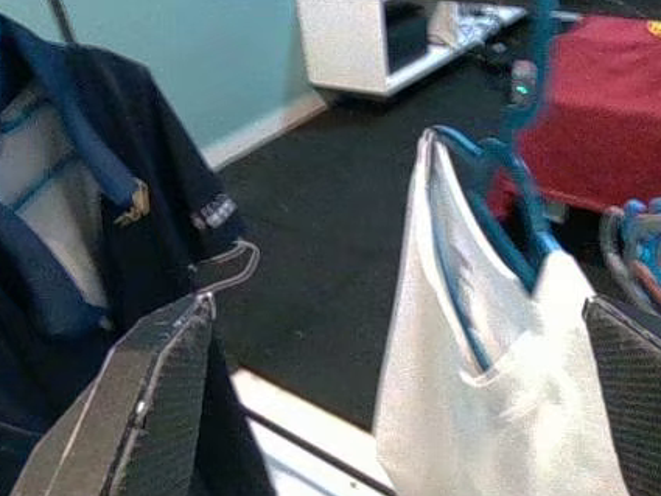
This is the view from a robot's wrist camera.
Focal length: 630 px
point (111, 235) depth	49.6 centimeters
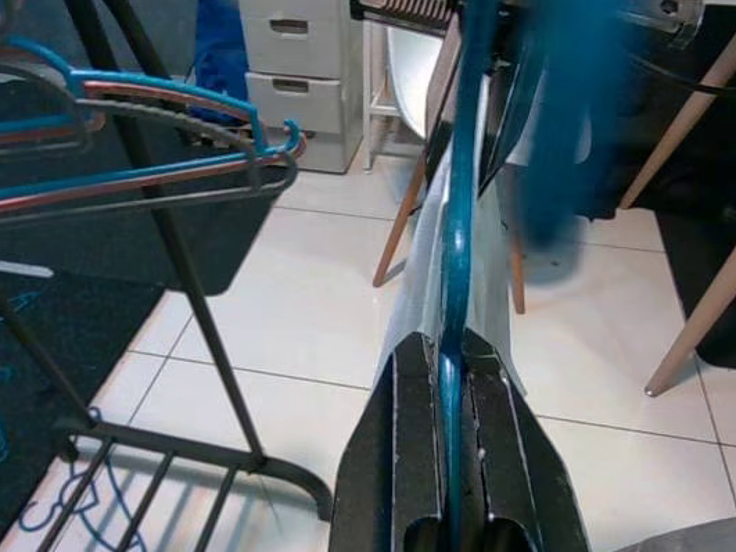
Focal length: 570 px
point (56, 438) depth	98.8 centimeters
